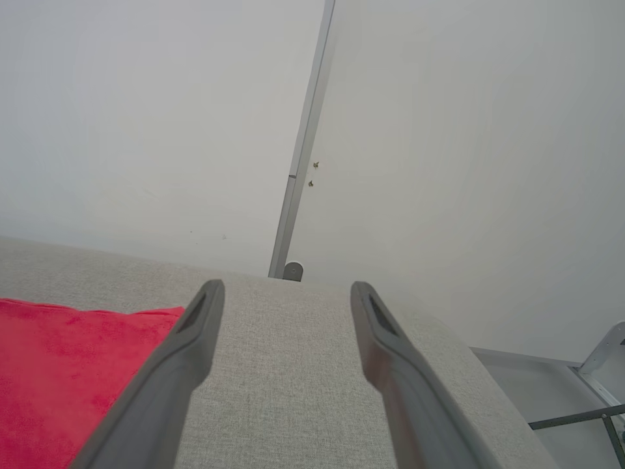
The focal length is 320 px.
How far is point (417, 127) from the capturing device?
0.562 meters

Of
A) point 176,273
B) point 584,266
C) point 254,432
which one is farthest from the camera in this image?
point 584,266

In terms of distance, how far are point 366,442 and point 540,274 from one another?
0.679m

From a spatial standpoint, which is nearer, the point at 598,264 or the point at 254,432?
the point at 254,432

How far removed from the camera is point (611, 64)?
22.00 inches

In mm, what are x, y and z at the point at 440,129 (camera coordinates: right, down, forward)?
(220, -180, 570)

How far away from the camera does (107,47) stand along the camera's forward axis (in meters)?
0.391

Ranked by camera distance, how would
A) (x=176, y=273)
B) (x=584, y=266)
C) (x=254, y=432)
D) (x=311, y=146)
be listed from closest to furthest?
(x=254, y=432) → (x=176, y=273) → (x=311, y=146) → (x=584, y=266)

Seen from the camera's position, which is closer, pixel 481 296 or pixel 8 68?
pixel 8 68

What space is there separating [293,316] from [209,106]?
31.3 centimetres

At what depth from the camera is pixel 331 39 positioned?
484mm

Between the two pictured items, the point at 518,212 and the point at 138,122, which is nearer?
the point at 138,122

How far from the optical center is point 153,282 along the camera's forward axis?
338 mm

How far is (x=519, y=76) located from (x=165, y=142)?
0.582 metres

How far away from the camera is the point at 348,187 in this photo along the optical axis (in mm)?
592

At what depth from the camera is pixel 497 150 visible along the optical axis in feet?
1.970

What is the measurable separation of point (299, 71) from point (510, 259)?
57.9cm

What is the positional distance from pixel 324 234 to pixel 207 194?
238 mm

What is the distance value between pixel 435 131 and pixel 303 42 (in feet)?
0.901

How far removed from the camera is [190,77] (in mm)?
423

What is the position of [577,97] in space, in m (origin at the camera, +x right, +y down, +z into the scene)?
(0.459, -0.238, 0.576)

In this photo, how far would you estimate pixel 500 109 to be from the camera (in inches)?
22.37

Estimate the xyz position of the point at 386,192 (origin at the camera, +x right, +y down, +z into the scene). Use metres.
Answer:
(0.136, -0.077, 0.605)
